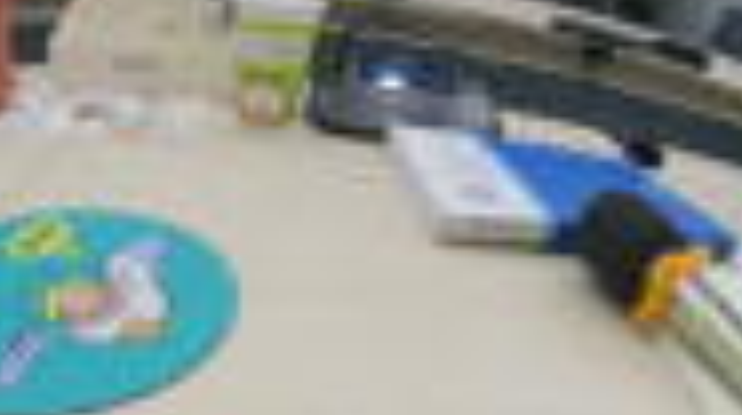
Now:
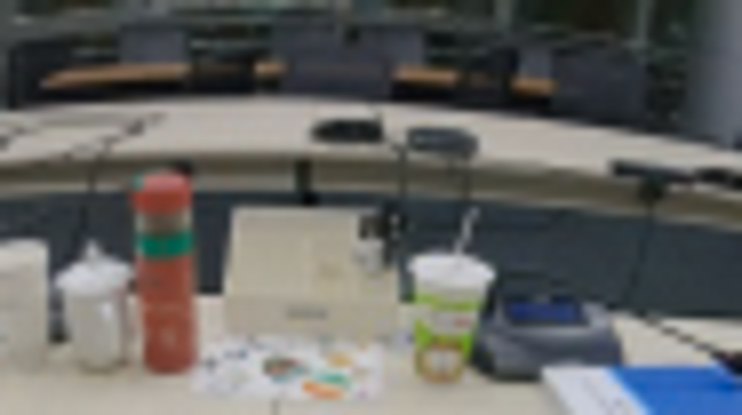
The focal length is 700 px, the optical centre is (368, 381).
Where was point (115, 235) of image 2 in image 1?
hidden
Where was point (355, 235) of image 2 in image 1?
out of view
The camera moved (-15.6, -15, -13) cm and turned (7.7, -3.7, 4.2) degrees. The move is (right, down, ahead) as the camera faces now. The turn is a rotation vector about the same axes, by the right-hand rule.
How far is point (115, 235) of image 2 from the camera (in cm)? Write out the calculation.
Same point in image 1: hidden, so can't triangulate
Depth ~ 341.5 cm
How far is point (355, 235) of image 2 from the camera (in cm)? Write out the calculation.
Same point in image 1: out of view, so can't triangulate
Depth ~ 92.9 cm
